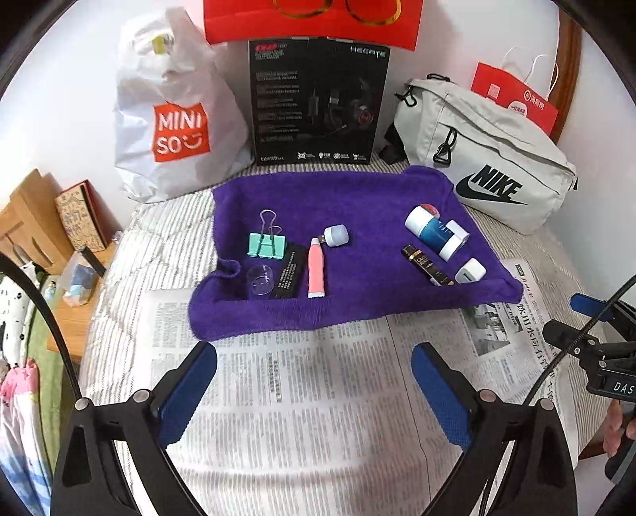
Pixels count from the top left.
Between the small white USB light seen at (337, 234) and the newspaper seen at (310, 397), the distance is 6.9 inches.
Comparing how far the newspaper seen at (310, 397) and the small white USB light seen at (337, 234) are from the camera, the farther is the small white USB light.
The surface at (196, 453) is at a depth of 6.0 inches.
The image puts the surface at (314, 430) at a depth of 6.9 inches.
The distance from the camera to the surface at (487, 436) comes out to 1.8 inches.
